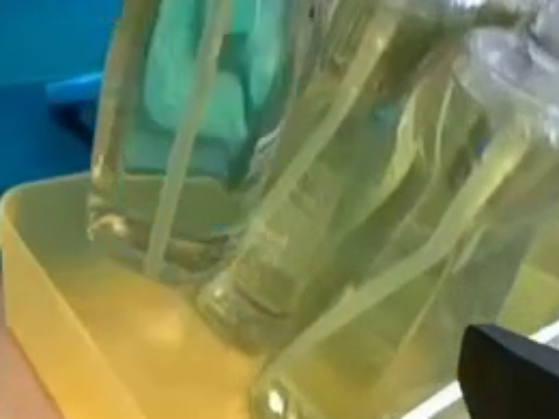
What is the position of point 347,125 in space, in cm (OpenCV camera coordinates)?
(2.7, -3.5, 30.1)

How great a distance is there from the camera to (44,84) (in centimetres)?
49.0

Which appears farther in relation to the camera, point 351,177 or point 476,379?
point 351,177

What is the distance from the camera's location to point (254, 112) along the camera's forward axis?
0.263m

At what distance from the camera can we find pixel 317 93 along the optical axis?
0.308m

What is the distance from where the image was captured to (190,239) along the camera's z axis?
29.0 centimetres

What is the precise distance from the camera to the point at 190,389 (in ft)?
1.095

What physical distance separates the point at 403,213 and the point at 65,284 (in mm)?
179

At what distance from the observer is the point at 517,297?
29.4 cm

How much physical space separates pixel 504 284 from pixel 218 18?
5.56 inches

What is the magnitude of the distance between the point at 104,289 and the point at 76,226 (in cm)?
4.2

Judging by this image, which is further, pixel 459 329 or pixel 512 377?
pixel 459 329

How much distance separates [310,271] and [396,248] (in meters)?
0.056

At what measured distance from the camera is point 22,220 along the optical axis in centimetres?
30.4

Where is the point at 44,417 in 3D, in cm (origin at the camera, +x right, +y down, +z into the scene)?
(-10.3, 9.2, 29.1)

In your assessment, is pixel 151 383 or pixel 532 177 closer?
pixel 532 177

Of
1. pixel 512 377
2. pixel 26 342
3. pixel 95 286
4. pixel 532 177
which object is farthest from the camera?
pixel 95 286

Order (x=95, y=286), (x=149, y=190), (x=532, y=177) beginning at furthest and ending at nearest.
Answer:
(x=95, y=286), (x=149, y=190), (x=532, y=177)

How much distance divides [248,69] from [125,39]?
44mm

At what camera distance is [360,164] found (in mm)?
296

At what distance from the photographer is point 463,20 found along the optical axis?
0.275m

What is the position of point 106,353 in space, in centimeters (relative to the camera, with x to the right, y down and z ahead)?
(-8.5, 7.1, 33.1)

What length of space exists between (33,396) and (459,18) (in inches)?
9.23
